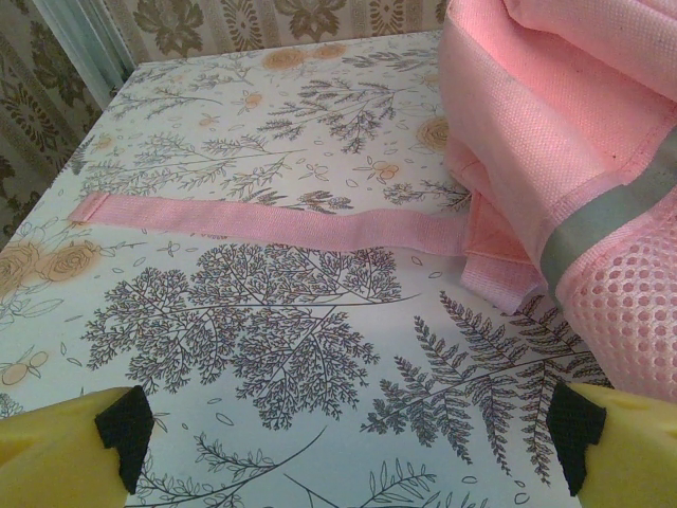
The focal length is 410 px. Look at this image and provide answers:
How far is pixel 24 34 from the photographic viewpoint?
0.343 metres

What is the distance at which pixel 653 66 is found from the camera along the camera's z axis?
106mm

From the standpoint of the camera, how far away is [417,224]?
0.718ft

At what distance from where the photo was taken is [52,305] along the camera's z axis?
21.5 centimetres

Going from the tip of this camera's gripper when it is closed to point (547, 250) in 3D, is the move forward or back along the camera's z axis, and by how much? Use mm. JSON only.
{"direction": "forward", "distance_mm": 19}

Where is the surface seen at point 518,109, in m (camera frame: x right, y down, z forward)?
(0.051, -0.042, 0.117)

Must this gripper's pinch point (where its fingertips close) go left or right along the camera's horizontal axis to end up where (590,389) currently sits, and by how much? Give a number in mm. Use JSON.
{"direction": "right", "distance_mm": 49}

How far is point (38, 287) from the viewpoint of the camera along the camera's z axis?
22.5cm

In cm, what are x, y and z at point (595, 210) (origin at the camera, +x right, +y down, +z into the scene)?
(6.4, -1.1, 10.3)

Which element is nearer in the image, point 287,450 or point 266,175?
point 287,450

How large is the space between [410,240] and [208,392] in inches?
4.69

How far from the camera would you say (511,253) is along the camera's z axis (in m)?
0.170

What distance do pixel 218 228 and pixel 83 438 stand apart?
173 millimetres

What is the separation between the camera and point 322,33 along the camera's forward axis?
0.406 meters

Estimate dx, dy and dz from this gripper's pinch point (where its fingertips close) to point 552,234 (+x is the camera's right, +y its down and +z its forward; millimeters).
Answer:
(54, -40, 16)

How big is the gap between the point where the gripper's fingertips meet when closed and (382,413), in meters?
0.073

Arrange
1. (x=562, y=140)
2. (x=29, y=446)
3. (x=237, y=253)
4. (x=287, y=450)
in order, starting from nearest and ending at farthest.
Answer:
(x=29, y=446) → (x=562, y=140) → (x=287, y=450) → (x=237, y=253)

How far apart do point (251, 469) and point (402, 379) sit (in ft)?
0.219

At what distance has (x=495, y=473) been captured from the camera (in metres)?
0.142

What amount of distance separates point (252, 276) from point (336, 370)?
69 mm

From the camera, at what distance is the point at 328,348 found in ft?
0.590

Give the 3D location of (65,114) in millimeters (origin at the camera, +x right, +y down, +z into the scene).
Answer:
(-258, -130, 380)

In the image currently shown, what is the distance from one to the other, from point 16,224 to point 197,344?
24.7 cm

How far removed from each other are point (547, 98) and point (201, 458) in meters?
0.175

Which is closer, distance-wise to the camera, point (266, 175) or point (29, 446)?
point (29, 446)

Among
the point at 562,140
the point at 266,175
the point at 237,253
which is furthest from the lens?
the point at 266,175

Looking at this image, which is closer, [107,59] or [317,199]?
[317,199]
